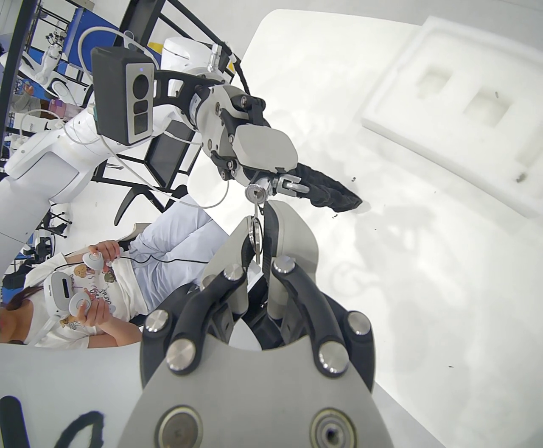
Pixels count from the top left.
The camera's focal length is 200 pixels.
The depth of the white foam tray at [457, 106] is 29.3 centimeters.
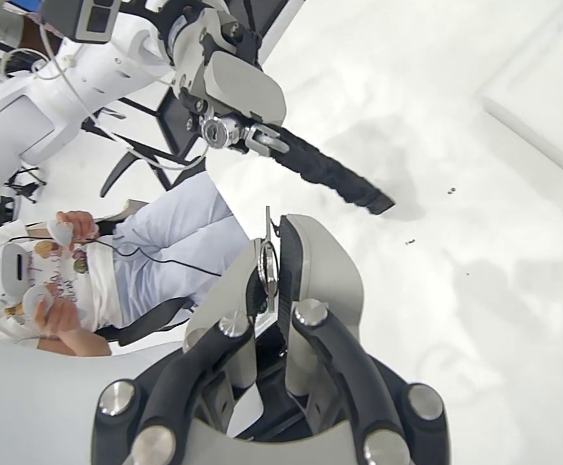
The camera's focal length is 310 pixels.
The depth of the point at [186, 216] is 85.6 centimeters.
